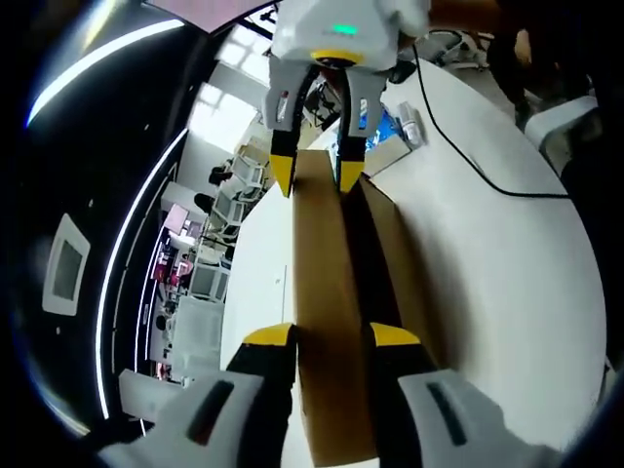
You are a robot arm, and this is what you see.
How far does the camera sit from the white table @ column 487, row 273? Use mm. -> I'd say 172 mm.
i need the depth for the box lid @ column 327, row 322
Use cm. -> The box lid @ column 327, row 322 sits about 10.9 cm away.
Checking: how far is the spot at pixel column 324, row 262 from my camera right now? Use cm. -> Around 13.4 cm.
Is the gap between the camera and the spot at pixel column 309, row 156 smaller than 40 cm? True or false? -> True.
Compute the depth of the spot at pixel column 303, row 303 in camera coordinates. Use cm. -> 11.7 cm or so.
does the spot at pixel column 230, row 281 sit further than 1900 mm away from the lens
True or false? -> False.
